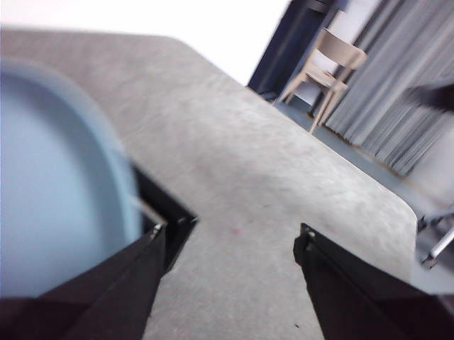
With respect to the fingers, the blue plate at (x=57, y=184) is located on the left.
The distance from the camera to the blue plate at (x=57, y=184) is 0.221 m.
